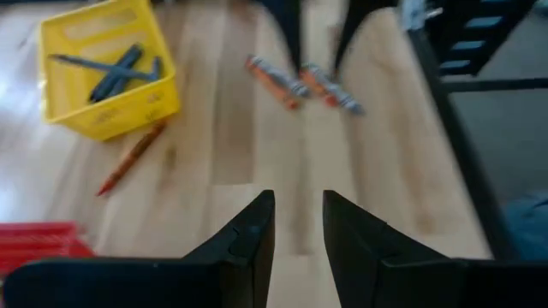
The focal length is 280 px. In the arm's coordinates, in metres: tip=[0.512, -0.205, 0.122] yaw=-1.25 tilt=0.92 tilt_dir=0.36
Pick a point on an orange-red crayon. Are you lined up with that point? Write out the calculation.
Orange-red crayon: at (147, 139)
Spot straight below the gripper: (298, 268)
Gap right in the image: about -0.143 m
Gap up in the image: about 0.120 m
Image right, in the arm's axes = (cos(yaw), sin(yaw)) = (cos(-1.25), sin(-1.25)) = (0.315, -0.949)
Image up, in the arm's axes = (-sin(yaw), cos(yaw)) = (0.949, 0.315)
Move = gap right * image right + gap up * image up = -0.143 * (0.315, -0.949) + 0.120 * (0.949, 0.315) = (0.069, 0.174) m
New position = tip + move = (0.512, -0.205) + (0.069, 0.174) = (0.581, -0.031) m
Distance to move = sqrt(0.069^2 + 0.174^2) = 0.187 m
Lined up (within 0.02 m)? 0.187 >= 0.02, so no
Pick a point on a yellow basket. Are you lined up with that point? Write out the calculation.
Yellow basket: at (92, 33)
Spot straight below the gripper: (298, 268)
Gap right in the image: about -0.226 m
Gap up in the image: about 0.248 m
Image right, in the arm's axes = (cos(yaw), sin(yaw)) = (cos(-1.25), sin(-1.25)) = (0.315, -0.949)
Image up, in the arm's axes = (-sin(yaw), cos(yaw)) = (0.949, 0.315)
Move = gap right * image right + gap up * image up = -0.226 * (0.315, -0.949) + 0.248 * (0.949, 0.315) = (0.164, 0.293) m
New position = tip + move = (0.512, -0.205) + (0.164, 0.293) = (0.676, 0.088) m
Distance to move = sqrt(0.164^2 + 0.293^2) = 0.336 m
Lined up (within 0.02 m)? 0.336 >= 0.02, so no
